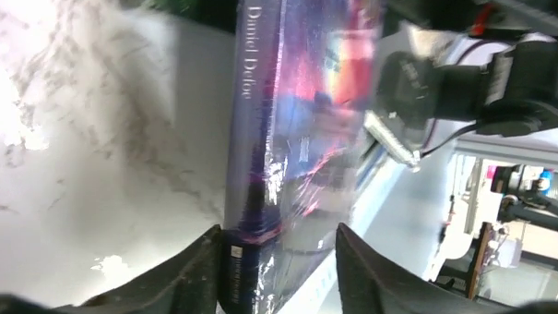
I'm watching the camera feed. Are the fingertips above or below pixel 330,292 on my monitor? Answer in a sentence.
The fingertips appear above pixel 330,292 in the shot.

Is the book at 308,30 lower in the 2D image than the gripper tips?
No.

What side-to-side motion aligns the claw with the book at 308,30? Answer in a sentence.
The lateral offset of the book at 308,30 from the gripper fingertips is 0.012 m to the right.

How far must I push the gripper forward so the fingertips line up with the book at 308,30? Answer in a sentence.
The gripper's remaining advance to be level with the book at 308,30 is 0.048 m.

